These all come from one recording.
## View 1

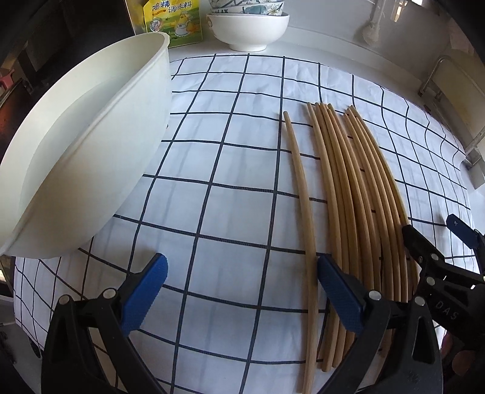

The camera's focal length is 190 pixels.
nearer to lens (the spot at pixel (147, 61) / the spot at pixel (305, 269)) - the spot at pixel (305, 269)
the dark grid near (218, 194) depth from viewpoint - 130 mm
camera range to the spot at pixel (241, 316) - 99 mm
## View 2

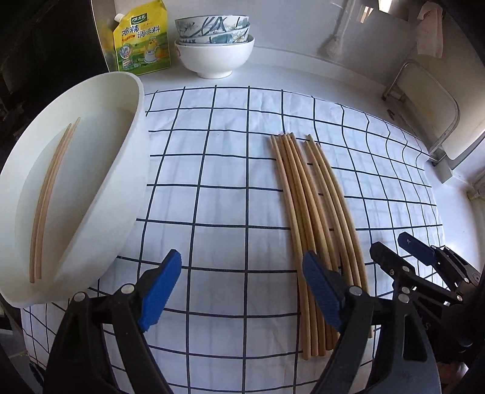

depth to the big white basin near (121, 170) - 96 mm
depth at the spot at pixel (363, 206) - 184 mm
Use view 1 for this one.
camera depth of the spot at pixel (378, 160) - 140 mm
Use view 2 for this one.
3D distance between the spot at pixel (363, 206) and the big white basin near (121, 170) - 234 mm
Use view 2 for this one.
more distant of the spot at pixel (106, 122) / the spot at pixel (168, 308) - the spot at pixel (106, 122)
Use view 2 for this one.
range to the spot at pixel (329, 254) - 155 mm
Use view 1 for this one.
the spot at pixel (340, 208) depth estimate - 122 mm
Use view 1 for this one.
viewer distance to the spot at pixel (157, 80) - 93 mm
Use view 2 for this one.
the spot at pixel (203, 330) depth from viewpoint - 122 mm
